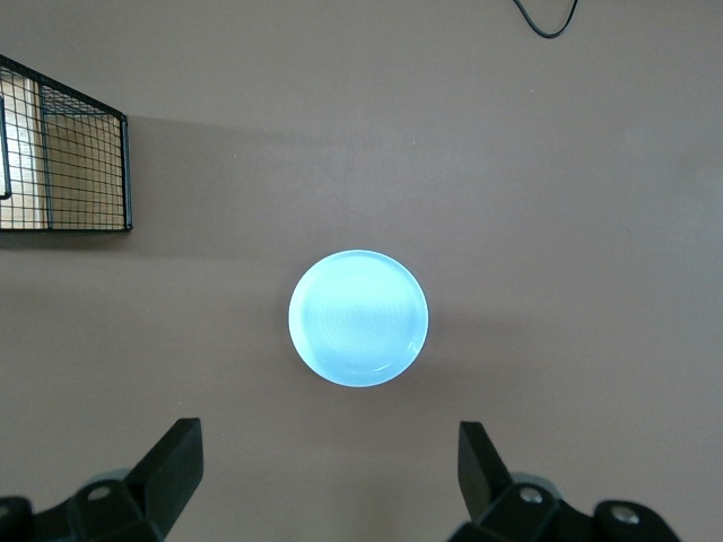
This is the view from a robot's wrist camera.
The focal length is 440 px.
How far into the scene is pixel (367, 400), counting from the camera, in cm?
61.0
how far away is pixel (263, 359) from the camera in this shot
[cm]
61.0
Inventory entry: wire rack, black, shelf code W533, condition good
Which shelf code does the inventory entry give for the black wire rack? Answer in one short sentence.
The shelf code for the black wire rack is W533.
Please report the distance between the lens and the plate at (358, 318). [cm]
59.6
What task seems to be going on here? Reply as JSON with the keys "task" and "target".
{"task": "reaching for or placing an item", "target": "round pale blue dish"}
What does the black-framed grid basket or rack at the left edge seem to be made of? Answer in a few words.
Black metal wire
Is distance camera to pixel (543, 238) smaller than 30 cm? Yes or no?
No.
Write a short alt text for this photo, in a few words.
Robot gripper above a pale blue plate
